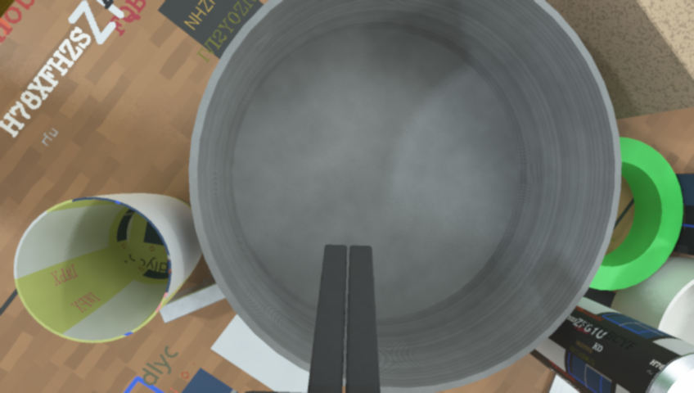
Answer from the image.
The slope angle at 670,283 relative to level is 89°.
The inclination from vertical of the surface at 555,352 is 0°.
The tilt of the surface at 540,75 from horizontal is 89°.
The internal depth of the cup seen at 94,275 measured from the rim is 4 in.
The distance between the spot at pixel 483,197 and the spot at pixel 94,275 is 10 in.
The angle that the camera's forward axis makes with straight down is 8°.
